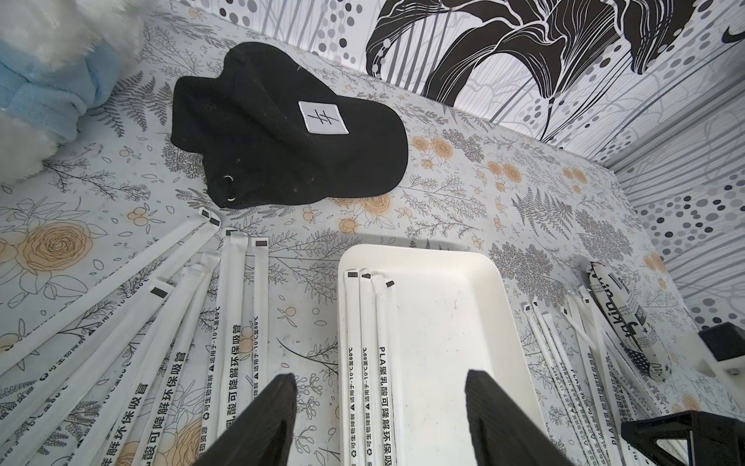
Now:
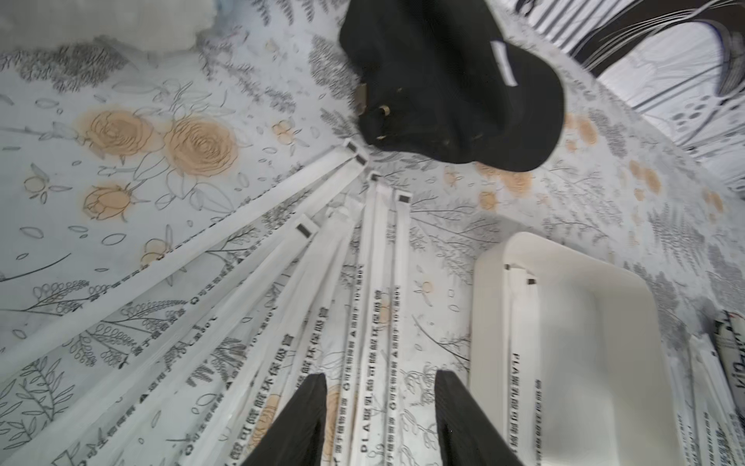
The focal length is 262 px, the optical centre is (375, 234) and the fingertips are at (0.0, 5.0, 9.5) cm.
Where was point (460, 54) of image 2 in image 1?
[260, 123]
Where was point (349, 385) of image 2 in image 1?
[208, 413]
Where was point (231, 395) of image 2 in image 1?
[83, 451]
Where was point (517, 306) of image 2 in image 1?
[380, 307]
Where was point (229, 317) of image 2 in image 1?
[82, 383]
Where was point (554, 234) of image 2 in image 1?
[418, 238]
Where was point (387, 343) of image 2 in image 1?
[251, 369]
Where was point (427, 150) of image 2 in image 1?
[276, 200]
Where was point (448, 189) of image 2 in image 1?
[307, 225]
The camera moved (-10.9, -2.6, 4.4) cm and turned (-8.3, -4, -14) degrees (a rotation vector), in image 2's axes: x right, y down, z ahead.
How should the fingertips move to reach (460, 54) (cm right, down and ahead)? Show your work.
Same point in image 1: (260, 123)
Lens distortion: small
Without the rotation = (260, 123) rotated by (8.3, 4, 14) degrees = (309, 54)
Parallax in x = 309 − 460 = -151 px
Pixels from centre = 309 − 375 = -66 px
Depth = (focal length × move right − pixels from centre × move ahead) ÷ parallax = (262 × (-10.9) − (-66) × 4.4) ÷ (-151) = (-2855.8 − (-290.4)) ÷ (-151) = -2565.4 ÷ (-151) = 17.0 cm
Right of the camera ≈ 5.5 cm
Down from the camera ≈ -10.9 cm
From the fingertips = (right, down, depth) − fingertips = (5.5, -10.9, 17.0) − (0.0, 5.0, 9.5) = (5.5, -15.9, 7.5) cm
Is that point where the fingertips would close? no
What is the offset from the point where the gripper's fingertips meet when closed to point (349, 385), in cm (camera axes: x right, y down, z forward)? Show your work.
Same point in image 1: (208, 413)
Lens distortion: small
Without the rotation = (208, 413) rotated by (8.3, 4, 14) degrees = (214, 319)
Parallax in x = 214 − 349 = -135 px
Pixels from centre = 214 − 375 = -161 px
Depth = (focal length × move right − pixels from centre × move ahead) ÷ parallax = (262 × (-10.9) − (-161) × 4.4) ÷ (-135) = (-2855.8 − (-708.4)) ÷ (-135) = -2147.4 ÷ (-135) = 15.9 cm
Right of the camera ≈ -1.6 cm
Down from the camera ≈ 8.6 cm
From the fingertips = (right, down, depth) − fingertips = (-1.6, 8.6, 15.9) − (0.0, 5.0, 9.5) = (-1.6, 3.6, 6.4) cm
Is that point where the fingertips would close? no
